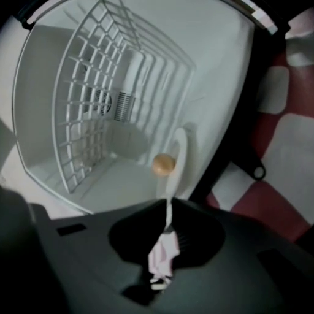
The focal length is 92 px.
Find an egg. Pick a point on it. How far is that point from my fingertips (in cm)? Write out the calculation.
Where the fingertips would meet: at (162, 198), depth ≈ 10.7 cm
Egg: at (163, 164), depth ≈ 14.7 cm
Forward = object depth - fingertip depth = 14.7 - 10.7 = 4.0 cm
Right of the fingertips ≈ -0.1 cm
Down from the fingertips ≈ -3.9 cm
Total distance = √(forward² + right² + down²) = √(4.0² + (-0.1)² + (-3.9)²) = 5.6 cm
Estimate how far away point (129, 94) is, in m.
0.230
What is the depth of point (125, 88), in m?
0.221
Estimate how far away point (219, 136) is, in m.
0.085
